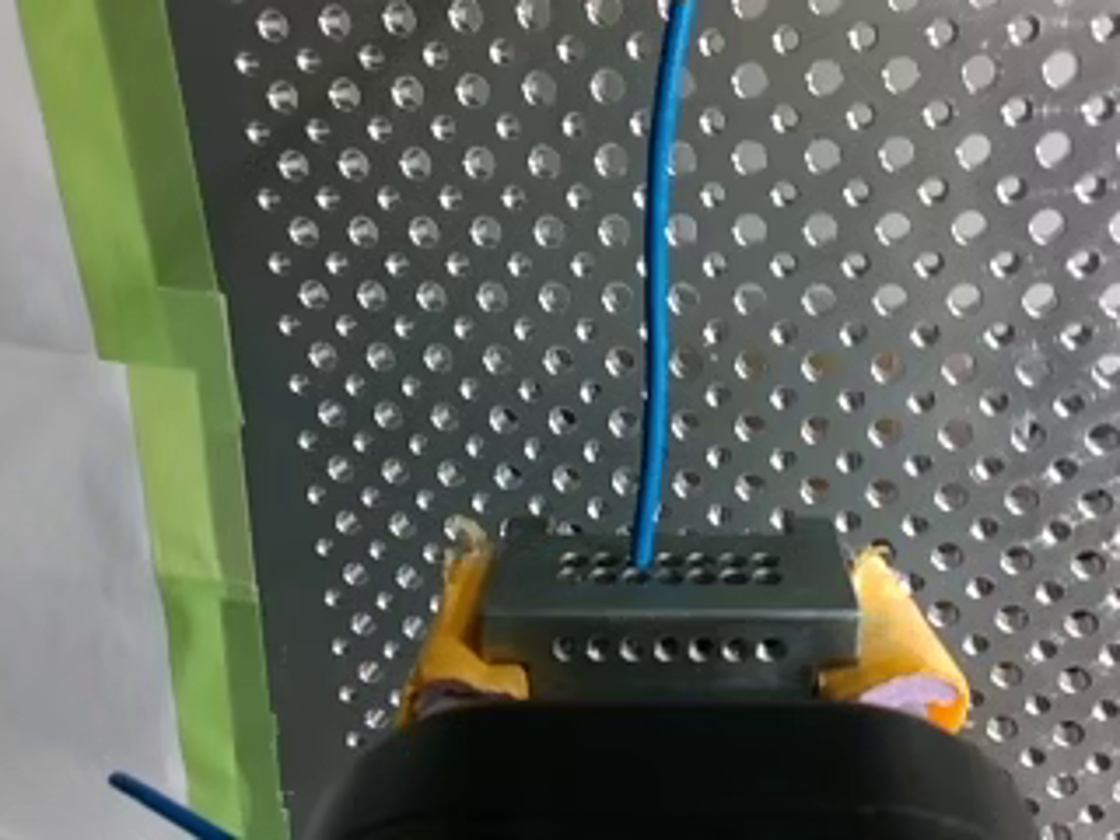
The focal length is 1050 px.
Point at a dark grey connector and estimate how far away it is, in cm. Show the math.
Pixel: (666, 617)
Endpoints: (481, 609), (855, 609)
Apparent size = 855 − 481 = 374 px
True size ≈ 4.1 cm
Depth = focal length × true size ÷ apparent size = 1050 × 4.1 ÷ 374 = 11.5 cm
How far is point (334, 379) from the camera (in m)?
0.345
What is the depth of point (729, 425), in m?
0.323
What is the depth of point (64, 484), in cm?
38.7
